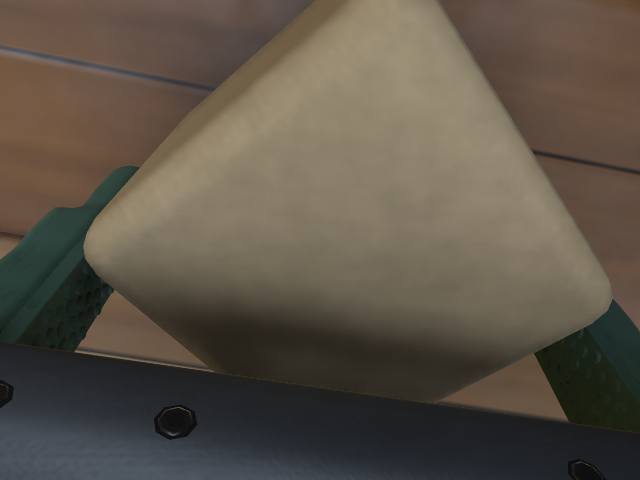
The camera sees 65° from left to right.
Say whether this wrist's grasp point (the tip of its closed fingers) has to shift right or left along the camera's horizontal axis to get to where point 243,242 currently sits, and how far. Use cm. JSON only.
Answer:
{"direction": "left", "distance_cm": 1.9}

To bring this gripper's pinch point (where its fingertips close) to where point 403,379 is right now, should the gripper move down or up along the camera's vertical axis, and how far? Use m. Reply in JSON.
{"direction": "down", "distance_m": 0.032}

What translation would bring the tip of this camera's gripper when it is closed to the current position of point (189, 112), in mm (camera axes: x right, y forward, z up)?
(-47, 7, 38)

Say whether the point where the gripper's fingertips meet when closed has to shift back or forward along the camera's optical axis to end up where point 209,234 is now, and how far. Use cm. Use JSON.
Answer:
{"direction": "back", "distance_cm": 6.4}

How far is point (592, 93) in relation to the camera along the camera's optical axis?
0.537ft

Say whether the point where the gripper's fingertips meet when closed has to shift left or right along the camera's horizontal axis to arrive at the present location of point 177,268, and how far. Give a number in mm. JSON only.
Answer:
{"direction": "left", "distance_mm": 32}

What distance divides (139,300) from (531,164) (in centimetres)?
7.6

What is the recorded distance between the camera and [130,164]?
0.178 meters

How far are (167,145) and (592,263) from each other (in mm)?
91

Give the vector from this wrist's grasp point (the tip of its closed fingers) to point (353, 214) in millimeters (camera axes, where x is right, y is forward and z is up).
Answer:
(1, -66, 2)

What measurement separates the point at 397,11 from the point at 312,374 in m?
0.071

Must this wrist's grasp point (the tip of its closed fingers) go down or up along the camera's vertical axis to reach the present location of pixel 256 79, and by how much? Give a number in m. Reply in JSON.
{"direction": "up", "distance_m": 0.024}

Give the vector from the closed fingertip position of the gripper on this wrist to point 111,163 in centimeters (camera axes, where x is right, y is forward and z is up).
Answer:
(-8.0, 2.5, 2.5)

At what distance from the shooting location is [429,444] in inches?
2.41

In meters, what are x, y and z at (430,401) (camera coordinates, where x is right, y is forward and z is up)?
(0.024, 0.109, -0.035)

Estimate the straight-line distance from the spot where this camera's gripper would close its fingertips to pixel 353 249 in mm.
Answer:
63

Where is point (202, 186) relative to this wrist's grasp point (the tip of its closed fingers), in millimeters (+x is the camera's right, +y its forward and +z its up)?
(-25, -68, 6)

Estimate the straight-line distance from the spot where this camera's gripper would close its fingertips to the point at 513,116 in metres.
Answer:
0.073

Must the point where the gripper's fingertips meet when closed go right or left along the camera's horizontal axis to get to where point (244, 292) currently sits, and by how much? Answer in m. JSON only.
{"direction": "left", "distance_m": 0.020}

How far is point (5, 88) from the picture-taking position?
166 millimetres
